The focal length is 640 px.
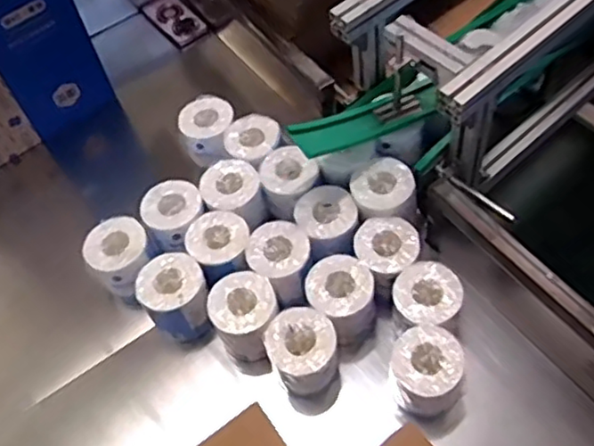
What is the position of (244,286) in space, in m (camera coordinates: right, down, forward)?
(-0.077, 0.094, 0.952)

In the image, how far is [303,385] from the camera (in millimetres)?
925

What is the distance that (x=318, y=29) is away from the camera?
1.261 meters

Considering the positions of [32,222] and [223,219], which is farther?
[32,222]

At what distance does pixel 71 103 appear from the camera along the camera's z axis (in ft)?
4.233

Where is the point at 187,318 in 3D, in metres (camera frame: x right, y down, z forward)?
(-0.164, 0.143, 0.970)

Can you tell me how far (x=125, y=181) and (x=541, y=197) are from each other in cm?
145.7

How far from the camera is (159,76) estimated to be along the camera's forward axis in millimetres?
1675

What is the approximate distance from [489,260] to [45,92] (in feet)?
2.862

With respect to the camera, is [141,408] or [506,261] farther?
[141,408]

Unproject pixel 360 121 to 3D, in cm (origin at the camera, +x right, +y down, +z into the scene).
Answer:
(9.9, -15.8, 100.1)

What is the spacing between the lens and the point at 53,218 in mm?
1397

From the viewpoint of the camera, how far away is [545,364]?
0.956 metres

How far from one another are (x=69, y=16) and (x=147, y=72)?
497 millimetres

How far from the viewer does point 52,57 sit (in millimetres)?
1209

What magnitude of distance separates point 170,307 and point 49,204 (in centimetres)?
57.4

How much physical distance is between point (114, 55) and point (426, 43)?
0.974 meters

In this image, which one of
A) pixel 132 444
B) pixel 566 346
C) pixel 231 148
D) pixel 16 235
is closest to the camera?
pixel 566 346

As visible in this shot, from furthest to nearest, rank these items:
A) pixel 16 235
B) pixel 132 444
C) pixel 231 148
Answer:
pixel 16 235 → pixel 231 148 → pixel 132 444

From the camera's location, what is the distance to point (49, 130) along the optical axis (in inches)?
51.06

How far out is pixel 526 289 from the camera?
0.904 meters

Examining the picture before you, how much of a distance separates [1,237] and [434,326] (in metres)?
0.937
